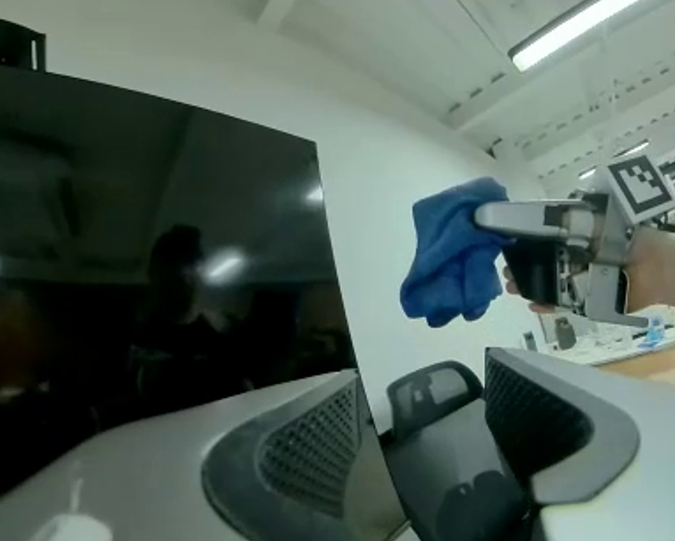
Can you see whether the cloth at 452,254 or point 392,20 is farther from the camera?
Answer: Point 392,20.
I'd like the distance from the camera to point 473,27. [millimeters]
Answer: Approximately 1090 millimeters.
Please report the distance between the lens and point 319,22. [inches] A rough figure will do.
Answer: Approximately 44 inches.
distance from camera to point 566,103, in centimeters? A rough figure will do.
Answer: Approximately 169 centimeters.
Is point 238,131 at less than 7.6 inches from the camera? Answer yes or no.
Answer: No.
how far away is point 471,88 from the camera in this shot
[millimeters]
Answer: Approximately 1627 millimeters.
